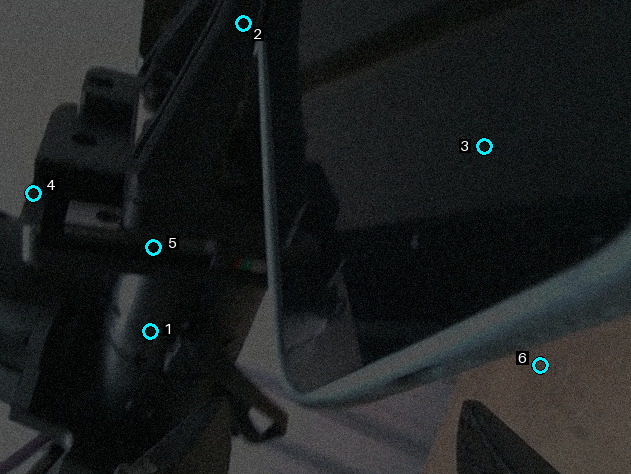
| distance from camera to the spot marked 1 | 17.0 centimeters. |
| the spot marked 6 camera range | 48.0 centimeters. |
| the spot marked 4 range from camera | 13.4 centimeters. |
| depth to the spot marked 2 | 11.4 centimeters. |
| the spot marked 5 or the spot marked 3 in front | The spot marked 3. |
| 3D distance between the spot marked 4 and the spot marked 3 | 12.1 centimeters. |
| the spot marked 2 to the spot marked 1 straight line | 10.5 centimeters. |
